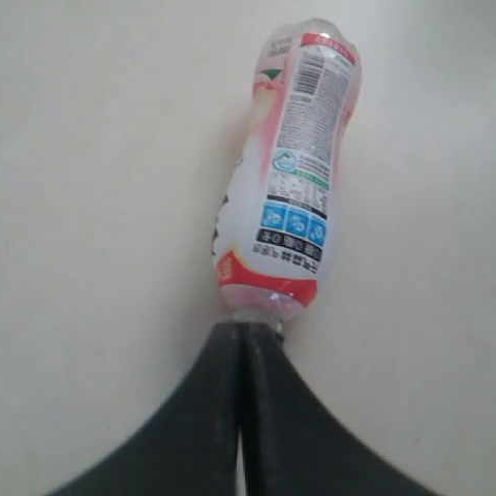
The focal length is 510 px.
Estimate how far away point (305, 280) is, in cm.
25.3
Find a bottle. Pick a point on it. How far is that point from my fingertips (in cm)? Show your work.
Where the fingertips would meet: at (248, 360), depth ≈ 12.0 cm
Bottle: at (289, 181), depth ≈ 26.3 cm
Ahead = object depth − fingertip depth = 26.3 − 12.0 = 14.3 cm
Right of the fingertips ≈ 2.4 cm
Down from the fingertips ≈ -5.4 cm
Straight-line distance = √(ahead² + right² + down²) = √(14.3² + 2.4² + (-5.4)²) = 15.5 cm
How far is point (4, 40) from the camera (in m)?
0.345
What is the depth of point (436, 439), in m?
0.284
